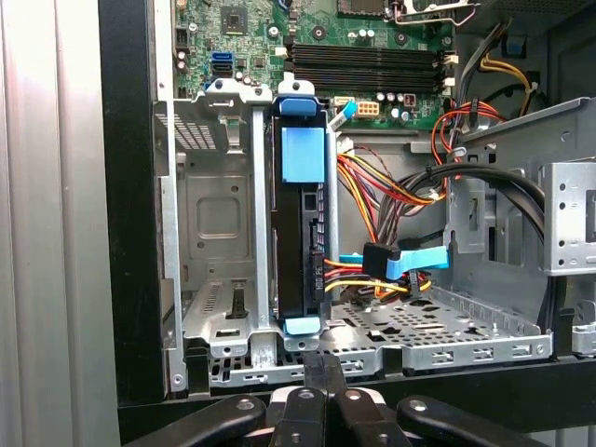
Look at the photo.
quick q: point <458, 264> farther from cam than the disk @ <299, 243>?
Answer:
Yes.
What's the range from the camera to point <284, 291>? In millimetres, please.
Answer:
Roughly 184 millimetres from the viewpoint.
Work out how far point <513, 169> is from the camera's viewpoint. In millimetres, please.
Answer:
The depth is 267 millimetres.
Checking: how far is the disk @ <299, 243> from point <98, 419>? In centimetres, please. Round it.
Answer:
Close to 27 centimetres.
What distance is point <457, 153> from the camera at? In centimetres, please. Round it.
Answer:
31 centimetres from the camera.
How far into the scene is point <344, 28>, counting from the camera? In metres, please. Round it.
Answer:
0.32 metres or so.
